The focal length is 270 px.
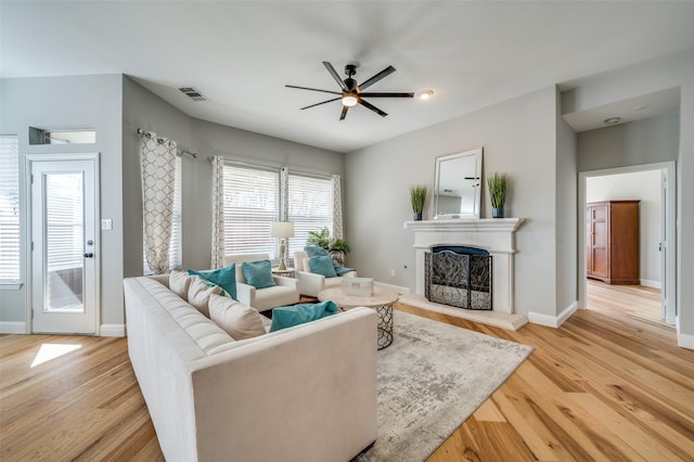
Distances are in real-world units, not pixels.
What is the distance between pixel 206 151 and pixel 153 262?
195 centimetres

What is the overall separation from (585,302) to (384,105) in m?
4.14

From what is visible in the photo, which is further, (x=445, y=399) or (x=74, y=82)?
(x=74, y=82)

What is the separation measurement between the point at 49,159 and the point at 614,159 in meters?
7.14

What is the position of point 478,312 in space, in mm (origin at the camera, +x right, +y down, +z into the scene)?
(1774, 1102, 3693)

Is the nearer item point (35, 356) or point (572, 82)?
point (35, 356)

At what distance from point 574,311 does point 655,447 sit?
284 centimetres

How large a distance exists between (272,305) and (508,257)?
3.16 meters

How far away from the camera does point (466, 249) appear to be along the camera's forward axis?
4.11m

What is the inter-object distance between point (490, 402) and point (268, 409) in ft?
5.53

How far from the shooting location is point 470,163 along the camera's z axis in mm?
4094

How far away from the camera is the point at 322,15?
2.20 metres

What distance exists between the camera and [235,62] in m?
2.83

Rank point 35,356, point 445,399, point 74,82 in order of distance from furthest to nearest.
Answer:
point 74,82 → point 35,356 → point 445,399

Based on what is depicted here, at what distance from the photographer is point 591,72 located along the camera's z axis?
3.03 meters

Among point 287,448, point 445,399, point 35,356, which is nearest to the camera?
point 287,448

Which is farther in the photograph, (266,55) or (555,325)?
(555,325)

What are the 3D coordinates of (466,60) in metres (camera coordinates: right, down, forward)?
(1.23, -1.75, 2.81)

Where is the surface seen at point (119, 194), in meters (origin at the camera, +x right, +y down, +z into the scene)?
(-2.56, -0.41, 3.09)

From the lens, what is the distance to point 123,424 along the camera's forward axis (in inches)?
68.4

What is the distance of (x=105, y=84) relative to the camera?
10.1 ft

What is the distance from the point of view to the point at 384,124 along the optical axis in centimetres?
455

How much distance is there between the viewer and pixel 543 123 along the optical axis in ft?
11.1
